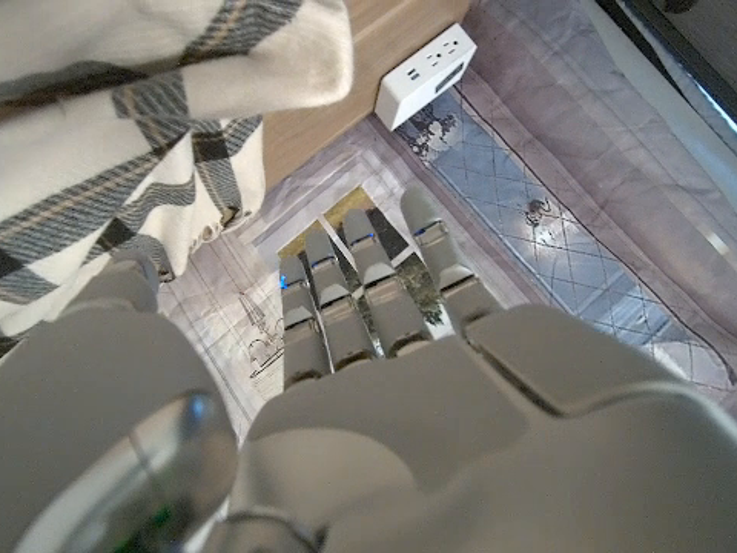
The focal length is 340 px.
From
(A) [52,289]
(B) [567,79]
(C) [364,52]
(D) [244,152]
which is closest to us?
(A) [52,289]

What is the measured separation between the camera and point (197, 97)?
193 mm

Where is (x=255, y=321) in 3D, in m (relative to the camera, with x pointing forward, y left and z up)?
(0.492, 0.172, -0.063)

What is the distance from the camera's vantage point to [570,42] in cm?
58.5

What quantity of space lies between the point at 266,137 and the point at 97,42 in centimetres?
24.5

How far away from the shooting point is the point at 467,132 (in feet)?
1.941

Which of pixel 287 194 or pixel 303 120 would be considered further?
pixel 287 194

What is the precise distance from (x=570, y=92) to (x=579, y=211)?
0.550ft

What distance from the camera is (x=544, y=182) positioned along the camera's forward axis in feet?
1.902

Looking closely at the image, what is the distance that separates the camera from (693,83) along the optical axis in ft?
4.699

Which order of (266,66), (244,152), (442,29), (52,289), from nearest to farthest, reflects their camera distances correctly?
(266,66), (52,289), (244,152), (442,29)

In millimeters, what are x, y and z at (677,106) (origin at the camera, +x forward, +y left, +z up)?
(1493, -1134, 581)

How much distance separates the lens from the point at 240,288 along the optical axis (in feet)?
1.639

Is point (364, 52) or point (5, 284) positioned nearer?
point (5, 284)

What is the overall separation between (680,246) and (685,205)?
56mm

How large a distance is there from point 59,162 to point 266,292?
0.324m

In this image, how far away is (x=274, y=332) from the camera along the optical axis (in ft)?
1.610

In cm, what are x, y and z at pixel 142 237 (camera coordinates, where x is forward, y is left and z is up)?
(35.2, 25.7, 4.1)

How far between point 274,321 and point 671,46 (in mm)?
1713

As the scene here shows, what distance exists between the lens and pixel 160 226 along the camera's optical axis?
14.45 inches

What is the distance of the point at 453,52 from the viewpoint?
52.0 centimetres

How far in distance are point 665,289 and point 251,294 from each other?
23.34 inches

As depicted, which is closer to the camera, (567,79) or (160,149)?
(160,149)
